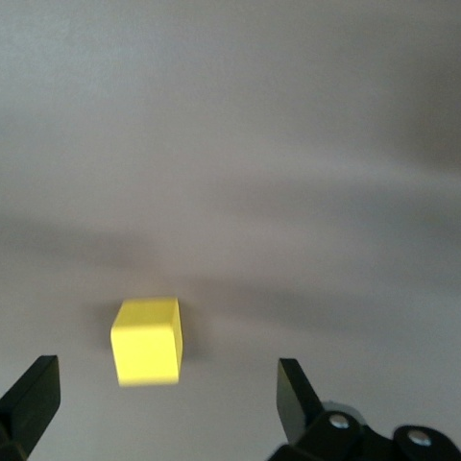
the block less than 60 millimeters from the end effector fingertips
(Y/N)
N
